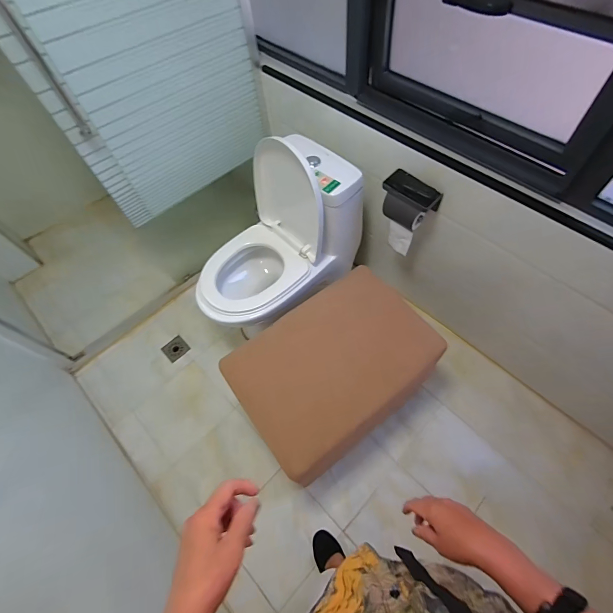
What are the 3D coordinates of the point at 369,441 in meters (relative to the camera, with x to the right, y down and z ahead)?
(0.248, 0.520, 1.295)

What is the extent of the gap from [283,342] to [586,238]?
0.869m

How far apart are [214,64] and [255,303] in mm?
854

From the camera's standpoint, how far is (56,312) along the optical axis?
5.834 feet

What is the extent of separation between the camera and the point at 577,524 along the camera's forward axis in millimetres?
1120

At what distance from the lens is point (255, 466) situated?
1338mm

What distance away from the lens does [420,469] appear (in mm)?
1274

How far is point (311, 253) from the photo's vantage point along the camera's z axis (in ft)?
4.239

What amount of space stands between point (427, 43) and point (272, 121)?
68.0cm

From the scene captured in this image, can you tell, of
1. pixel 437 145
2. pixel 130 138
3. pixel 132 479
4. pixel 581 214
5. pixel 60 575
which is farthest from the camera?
pixel 132 479

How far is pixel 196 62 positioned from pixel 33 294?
4.776ft

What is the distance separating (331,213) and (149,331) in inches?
42.02

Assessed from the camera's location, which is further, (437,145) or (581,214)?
(437,145)

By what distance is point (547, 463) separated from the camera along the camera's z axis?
3.993ft

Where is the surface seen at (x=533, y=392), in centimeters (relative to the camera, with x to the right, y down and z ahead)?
(91.2, 34.3, 129.8)

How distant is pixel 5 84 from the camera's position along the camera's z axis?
5.171 ft

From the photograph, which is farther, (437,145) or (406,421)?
(406,421)

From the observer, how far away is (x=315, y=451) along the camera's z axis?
3.050 ft

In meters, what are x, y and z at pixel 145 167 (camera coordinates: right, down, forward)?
(-0.571, -0.502, 1.239)

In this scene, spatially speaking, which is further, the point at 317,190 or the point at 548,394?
the point at 548,394

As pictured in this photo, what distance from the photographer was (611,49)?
0.627 meters

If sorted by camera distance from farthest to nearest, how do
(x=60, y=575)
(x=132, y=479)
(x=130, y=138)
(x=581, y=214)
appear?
(x=132, y=479)
(x=130, y=138)
(x=581, y=214)
(x=60, y=575)

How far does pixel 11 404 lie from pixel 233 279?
79.8 cm
